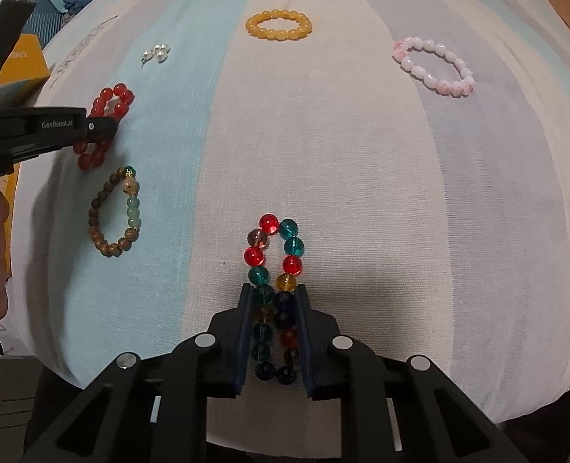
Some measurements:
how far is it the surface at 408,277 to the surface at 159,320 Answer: 0.140 m
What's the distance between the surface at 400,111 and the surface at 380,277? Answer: 0.113 m
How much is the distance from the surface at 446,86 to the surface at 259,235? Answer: 0.183 m
